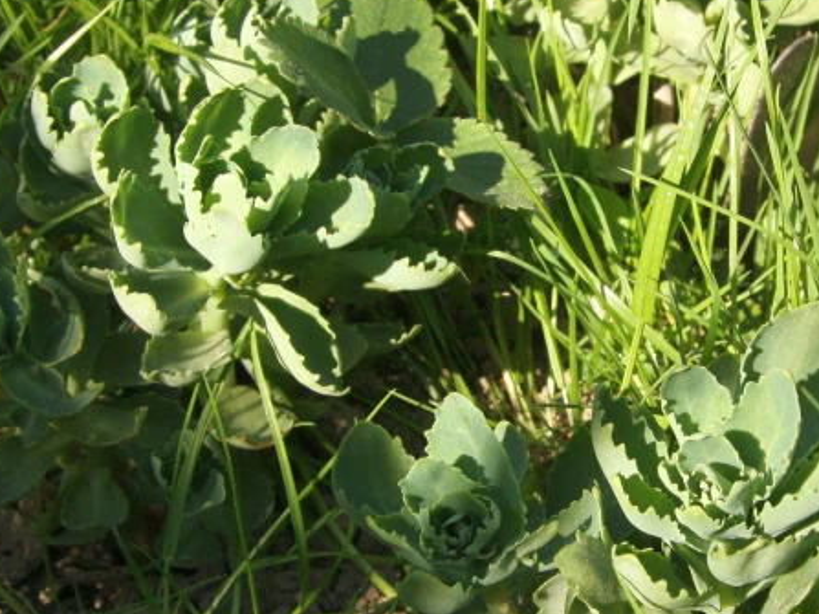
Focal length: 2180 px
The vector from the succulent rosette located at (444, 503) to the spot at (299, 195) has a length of 120 mm.
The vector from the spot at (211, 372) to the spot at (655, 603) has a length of 191 mm.
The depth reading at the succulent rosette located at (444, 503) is 629 mm.
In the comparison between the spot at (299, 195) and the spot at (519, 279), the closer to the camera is the spot at (299, 195).
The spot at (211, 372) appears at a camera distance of 733 mm.
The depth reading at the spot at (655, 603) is 620 mm.
